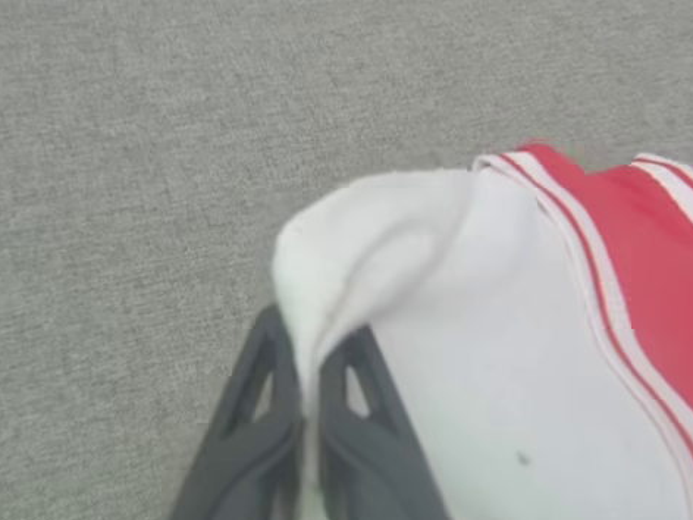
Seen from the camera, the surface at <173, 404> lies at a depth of 19 cm.
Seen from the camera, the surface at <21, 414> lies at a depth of 18 cm.
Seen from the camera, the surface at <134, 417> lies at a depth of 19 cm.
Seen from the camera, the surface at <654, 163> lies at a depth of 25 cm.
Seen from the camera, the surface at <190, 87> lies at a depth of 25 cm.
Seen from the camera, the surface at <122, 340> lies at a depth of 20 cm.
